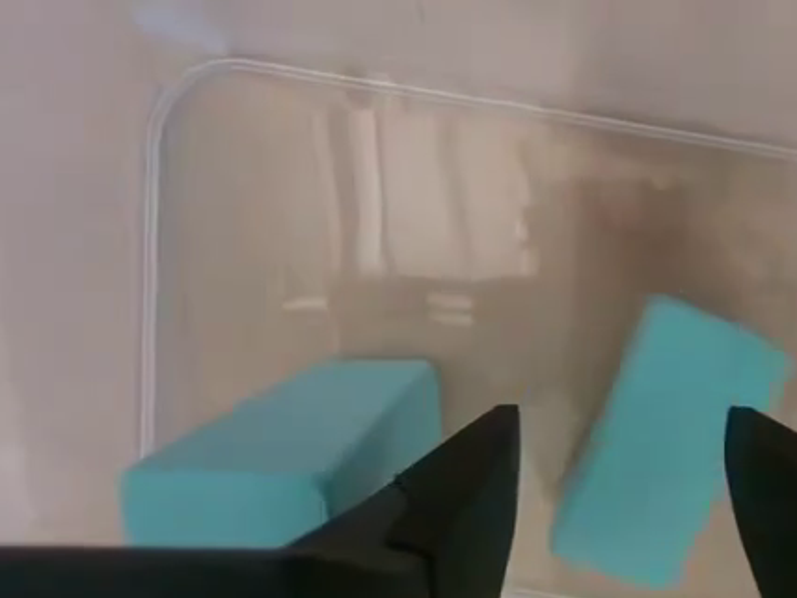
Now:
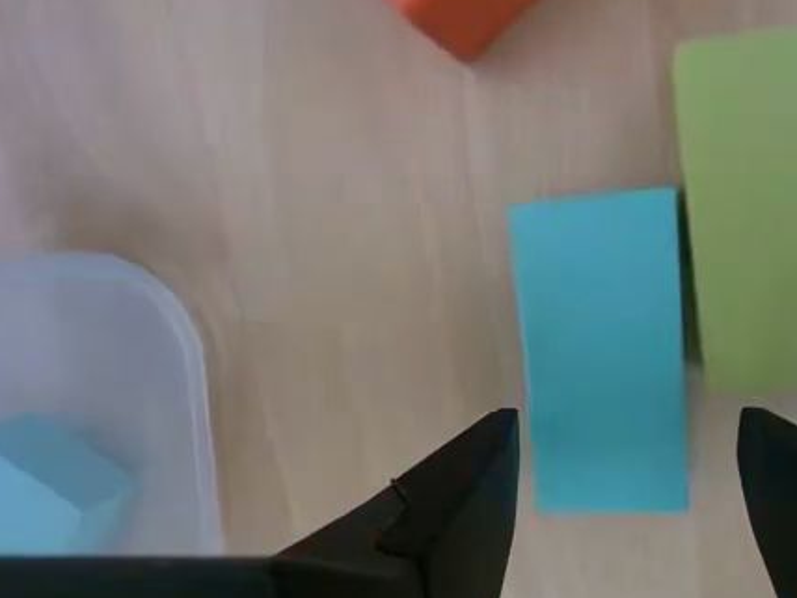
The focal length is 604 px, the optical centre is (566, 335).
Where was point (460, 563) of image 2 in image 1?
on the gripper
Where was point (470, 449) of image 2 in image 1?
on the gripper
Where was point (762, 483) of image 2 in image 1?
on the gripper
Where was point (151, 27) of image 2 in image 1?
out of view
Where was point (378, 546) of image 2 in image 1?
on the gripper
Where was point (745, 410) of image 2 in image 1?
on the gripper
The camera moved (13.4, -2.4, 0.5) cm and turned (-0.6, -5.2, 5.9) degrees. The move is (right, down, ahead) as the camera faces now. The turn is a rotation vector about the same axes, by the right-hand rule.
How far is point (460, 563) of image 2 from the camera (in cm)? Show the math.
Match in image 1: it moves with the camera, so can't triangulate
Depth ≈ 7.3 cm
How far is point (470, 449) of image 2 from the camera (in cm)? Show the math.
Match in image 1: it moves with the camera, so can't triangulate
Depth ≈ 8.7 cm
